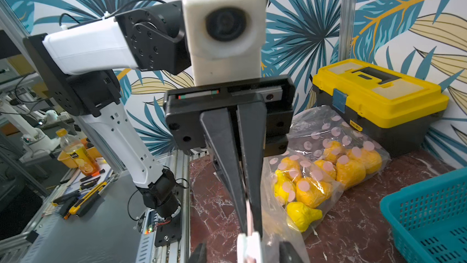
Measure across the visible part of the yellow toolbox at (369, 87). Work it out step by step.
Actual span ≈ 34.3 cm
Opposite edges: (335, 63), (427, 129)
Apparent span = √((427 - 335)² + (129 - 63)²) = 113 px
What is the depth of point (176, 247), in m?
0.488
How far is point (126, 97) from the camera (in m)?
0.678
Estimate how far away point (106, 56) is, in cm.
24.6
